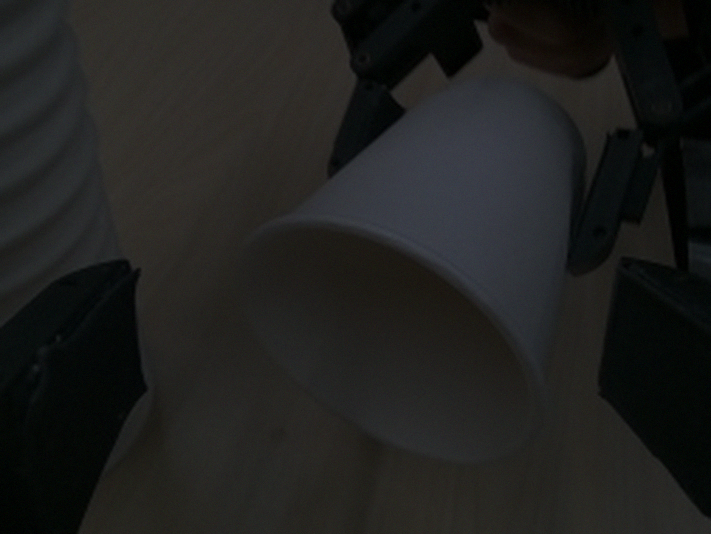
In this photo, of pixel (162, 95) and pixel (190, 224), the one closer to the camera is pixel (190, 224).
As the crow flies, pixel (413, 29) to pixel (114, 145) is 21.4 centimeters.
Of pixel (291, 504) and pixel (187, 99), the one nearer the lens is pixel (291, 504).
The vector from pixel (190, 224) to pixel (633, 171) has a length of 20.5 centimeters.
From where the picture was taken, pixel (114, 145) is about 33.8 centimeters away.
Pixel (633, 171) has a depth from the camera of 16.3 centimeters.
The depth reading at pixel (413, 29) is 19.2 centimeters.
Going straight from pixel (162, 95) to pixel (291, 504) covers 27.7 centimeters.
